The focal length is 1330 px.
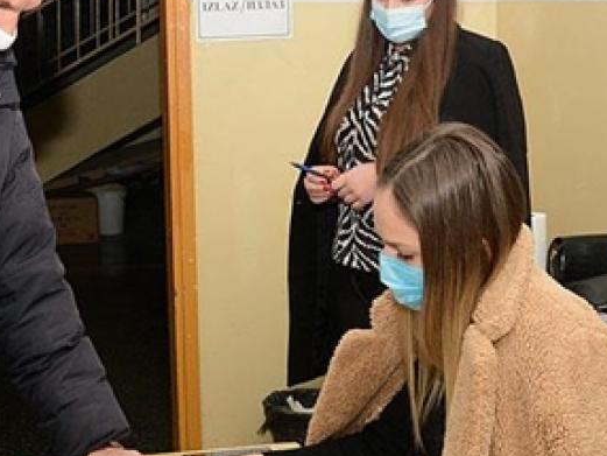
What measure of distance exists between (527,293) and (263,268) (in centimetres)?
226

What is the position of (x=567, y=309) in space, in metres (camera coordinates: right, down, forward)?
(0.36, 0.11, 1.81)

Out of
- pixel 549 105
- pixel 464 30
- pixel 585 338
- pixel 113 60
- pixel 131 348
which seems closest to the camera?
pixel 585 338

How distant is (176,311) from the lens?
3994mm

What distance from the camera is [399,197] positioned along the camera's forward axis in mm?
1863

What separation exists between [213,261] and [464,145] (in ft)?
7.25

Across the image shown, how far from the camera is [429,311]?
72.3 inches

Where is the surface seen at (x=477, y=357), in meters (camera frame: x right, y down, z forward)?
(0.22, 0.17, 1.73)

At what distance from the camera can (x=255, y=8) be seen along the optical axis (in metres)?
3.89

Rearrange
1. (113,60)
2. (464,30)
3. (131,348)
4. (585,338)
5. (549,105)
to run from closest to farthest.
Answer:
(585,338) < (464,30) < (549,105) < (131,348) < (113,60)

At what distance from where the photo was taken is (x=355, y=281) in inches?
122

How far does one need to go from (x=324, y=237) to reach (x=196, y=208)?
0.73 metres

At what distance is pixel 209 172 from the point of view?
12.9 feet

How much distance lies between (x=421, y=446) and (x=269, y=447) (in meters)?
0.26

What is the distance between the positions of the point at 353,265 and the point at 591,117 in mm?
882

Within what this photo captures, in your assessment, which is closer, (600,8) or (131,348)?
(600,8)

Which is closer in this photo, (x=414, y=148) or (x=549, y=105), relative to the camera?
(x=414, y=148)

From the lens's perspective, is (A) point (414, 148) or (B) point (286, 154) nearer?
(A) point (414, 148)

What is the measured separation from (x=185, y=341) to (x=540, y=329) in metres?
2.35

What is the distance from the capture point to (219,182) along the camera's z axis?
12.9 ft

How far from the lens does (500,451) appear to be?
67.6 inches

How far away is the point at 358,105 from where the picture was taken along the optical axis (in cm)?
308

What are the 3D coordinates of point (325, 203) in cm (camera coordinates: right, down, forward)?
(5, -6, 323)
